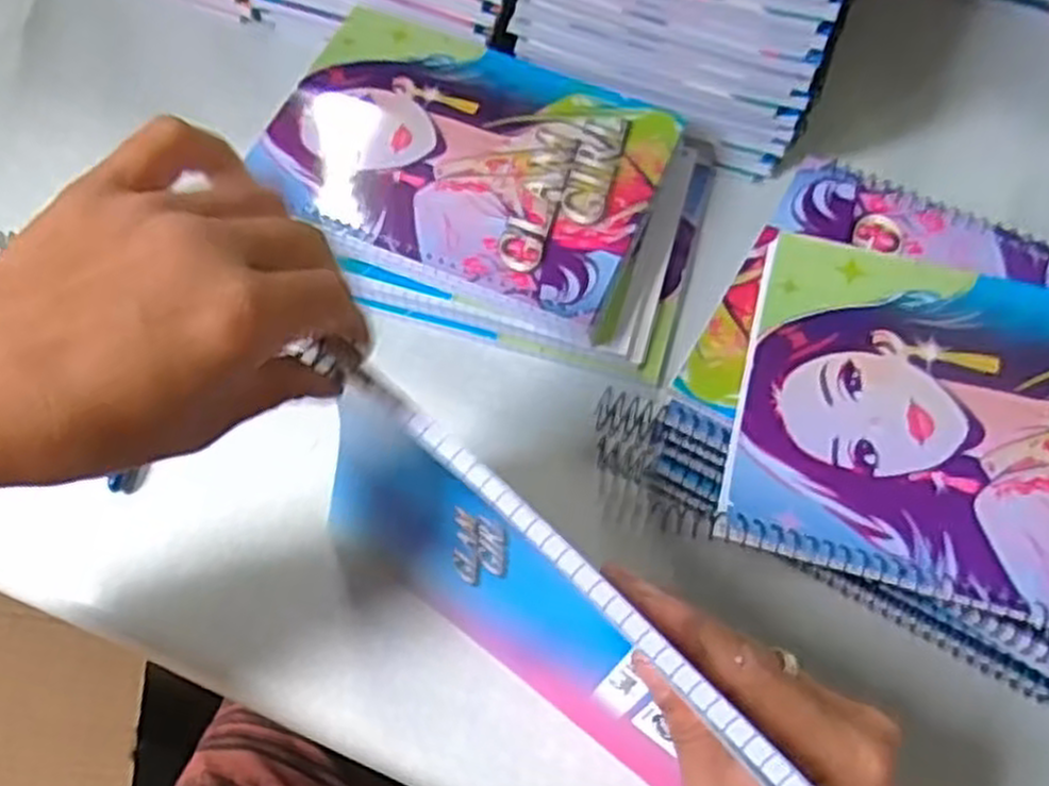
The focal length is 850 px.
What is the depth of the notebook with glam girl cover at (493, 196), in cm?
43.7
